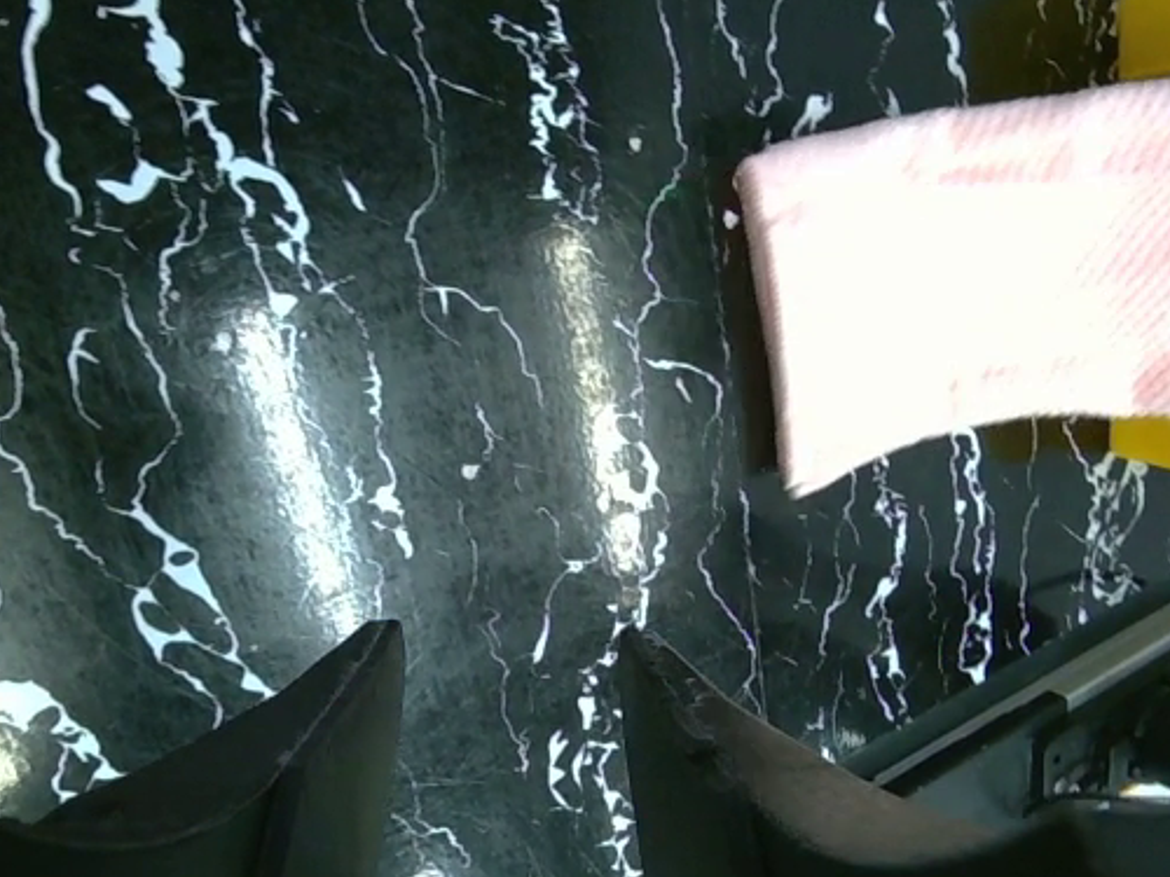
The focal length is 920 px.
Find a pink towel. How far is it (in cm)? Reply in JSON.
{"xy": [1040, 256], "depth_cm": 35.4}
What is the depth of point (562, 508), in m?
0.332
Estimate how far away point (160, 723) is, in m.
0.284
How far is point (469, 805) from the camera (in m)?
0.344
